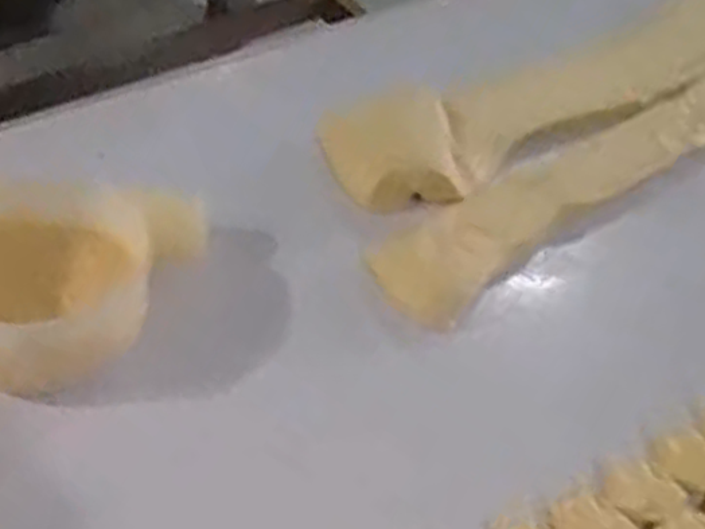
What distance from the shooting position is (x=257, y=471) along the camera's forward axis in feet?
2.172

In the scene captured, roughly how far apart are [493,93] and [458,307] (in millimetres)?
271

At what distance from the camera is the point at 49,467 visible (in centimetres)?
61.5

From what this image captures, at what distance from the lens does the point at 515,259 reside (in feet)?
2.753

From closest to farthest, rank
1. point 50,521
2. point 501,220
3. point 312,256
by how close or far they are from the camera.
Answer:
point 50,521
point 312,256
point 501,220

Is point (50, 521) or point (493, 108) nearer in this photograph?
point (50, 521)

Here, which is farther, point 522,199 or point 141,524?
point 522,199

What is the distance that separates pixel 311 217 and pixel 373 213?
58mm

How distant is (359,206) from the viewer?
0.832 metres

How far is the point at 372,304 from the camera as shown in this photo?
30.22 inches

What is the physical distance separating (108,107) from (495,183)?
0.386 metres

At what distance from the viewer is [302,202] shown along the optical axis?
81.8 centimetres

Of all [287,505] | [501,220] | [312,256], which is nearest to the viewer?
[287,505]

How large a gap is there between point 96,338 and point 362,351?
213mm

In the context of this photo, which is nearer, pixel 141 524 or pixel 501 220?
pixel 141 524

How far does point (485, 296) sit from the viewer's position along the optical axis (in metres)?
0.805

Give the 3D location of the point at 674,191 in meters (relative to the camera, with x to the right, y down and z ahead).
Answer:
(0.304, -0.068, 0.945)

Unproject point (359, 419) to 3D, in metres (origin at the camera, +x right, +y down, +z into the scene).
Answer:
(0.005, 0.120, 0.707)

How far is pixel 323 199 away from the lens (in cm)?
82.7

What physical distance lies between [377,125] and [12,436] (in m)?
0.457

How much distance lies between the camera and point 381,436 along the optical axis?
704 mm

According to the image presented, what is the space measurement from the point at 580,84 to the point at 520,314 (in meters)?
0.315

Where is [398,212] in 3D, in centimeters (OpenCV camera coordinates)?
(3.9, -4.6, 83.8)
